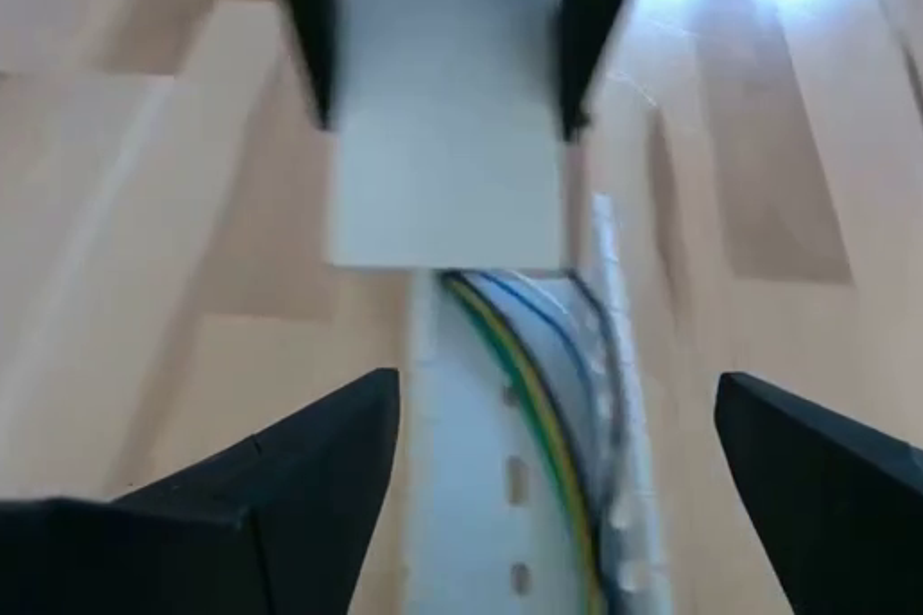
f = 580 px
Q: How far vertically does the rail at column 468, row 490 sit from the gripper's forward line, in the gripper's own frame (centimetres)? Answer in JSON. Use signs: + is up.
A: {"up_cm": -5.8}
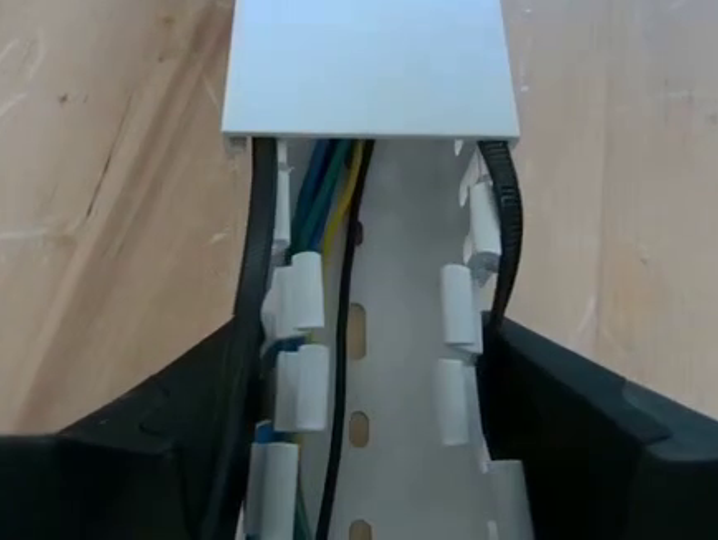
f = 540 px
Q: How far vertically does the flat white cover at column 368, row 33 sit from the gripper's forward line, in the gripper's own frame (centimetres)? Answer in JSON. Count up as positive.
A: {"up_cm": 5.9}
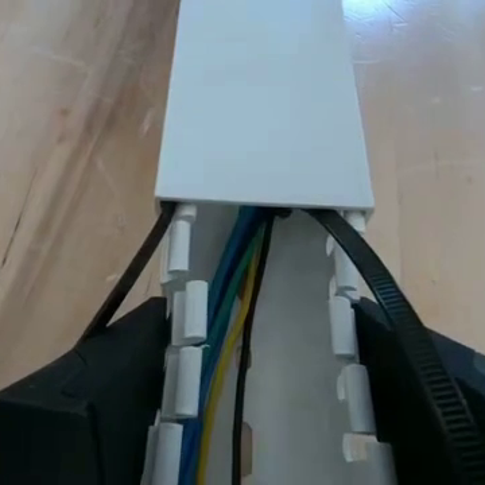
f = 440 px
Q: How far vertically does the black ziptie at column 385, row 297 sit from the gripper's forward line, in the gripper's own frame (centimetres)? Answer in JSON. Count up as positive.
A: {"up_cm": 1.9}
